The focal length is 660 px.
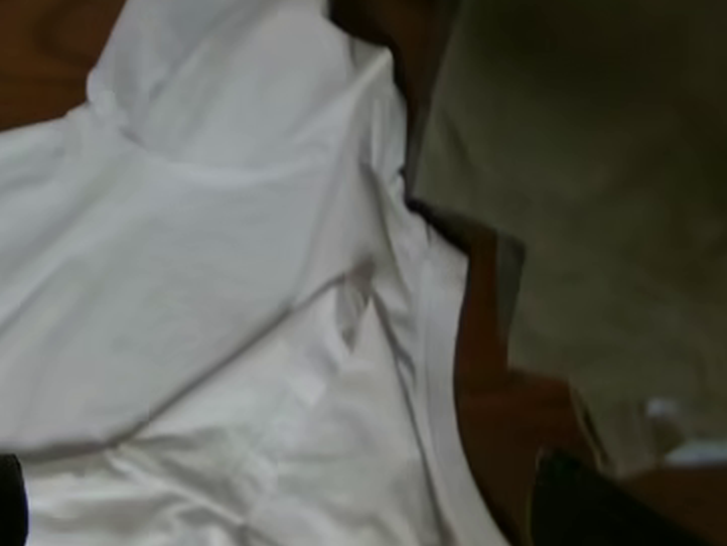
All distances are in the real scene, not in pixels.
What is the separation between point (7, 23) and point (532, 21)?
0.336 metres

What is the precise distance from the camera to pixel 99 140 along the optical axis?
39.9 cm

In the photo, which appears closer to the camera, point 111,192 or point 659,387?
point 659,387

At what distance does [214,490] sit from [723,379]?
0.270 metres

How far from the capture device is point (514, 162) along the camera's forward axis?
12.62 inches

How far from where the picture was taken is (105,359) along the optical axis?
1.279 feet

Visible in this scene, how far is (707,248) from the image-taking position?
0.996 feet

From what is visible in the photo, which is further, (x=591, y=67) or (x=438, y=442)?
(x=438, y=442)

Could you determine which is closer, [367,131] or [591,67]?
[591,67]

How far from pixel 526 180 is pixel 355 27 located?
0.157 metres

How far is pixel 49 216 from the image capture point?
1.303 feet

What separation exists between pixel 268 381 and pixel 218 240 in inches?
3.57

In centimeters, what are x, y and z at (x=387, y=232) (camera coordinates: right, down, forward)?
(1.3, -2.4, 39.1)

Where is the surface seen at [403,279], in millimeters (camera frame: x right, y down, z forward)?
(22, 4, 388)

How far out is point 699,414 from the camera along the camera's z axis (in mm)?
333

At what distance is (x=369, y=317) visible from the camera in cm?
38.1

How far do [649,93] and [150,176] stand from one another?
27.5 centimetres

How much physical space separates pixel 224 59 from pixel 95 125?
10.0 centimetres

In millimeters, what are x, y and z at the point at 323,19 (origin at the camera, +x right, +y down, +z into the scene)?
(-22, -133, 341)

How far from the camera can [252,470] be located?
1.252 ft

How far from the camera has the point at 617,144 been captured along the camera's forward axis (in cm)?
30.5
